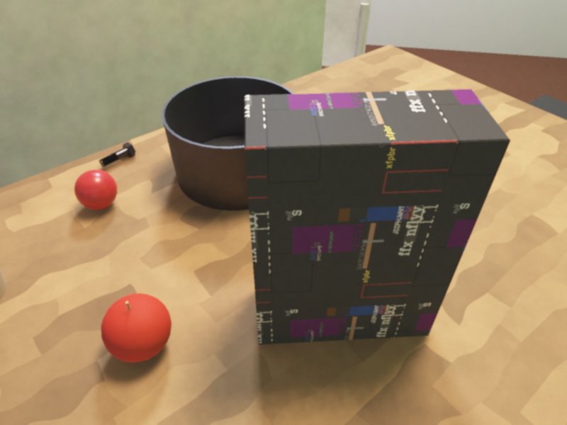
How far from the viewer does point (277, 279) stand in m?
0.347

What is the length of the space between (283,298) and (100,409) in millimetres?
180

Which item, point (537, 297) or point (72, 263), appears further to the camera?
point (72, 263)

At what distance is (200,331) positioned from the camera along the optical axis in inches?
16.65

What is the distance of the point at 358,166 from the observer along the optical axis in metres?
0.275

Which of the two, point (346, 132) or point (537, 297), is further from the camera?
point (537, 297)

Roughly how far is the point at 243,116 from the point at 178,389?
392 millimetres

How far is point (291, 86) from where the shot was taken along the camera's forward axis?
0.781 metres

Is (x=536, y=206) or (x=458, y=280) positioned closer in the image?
(x=458, y=280)

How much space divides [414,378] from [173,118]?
0.413 metres

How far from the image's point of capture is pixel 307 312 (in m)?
0.380

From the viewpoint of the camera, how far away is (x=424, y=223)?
1.029 feet

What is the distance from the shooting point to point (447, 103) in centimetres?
29.9

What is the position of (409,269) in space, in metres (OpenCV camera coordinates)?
(0.099, 0.045, 0.348)

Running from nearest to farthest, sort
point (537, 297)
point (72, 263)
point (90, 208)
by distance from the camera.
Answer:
point (537, 297)
point (72, 263)
point (90, 208)

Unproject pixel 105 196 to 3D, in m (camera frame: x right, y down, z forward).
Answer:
(-0.210, -0.019, 0.524)

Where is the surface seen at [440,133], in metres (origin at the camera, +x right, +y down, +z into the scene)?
(0.097, -0.049, 0.272)

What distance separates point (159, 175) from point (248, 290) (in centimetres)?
23.1

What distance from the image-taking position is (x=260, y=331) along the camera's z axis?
0.397m

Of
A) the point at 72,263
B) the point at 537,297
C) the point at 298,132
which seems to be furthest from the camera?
the point at 72,263

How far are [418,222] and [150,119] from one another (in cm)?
72.4

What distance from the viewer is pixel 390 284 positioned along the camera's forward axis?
0.360 m

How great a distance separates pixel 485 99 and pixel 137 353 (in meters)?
0.674
